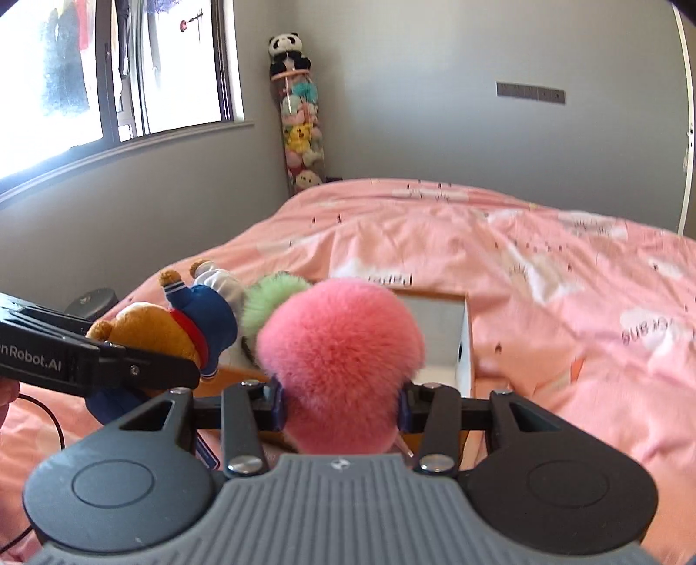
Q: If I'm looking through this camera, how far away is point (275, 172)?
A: 2.09 m
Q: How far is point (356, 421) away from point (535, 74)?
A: 2.14 m
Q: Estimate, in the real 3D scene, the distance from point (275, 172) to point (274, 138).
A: 0.24 m
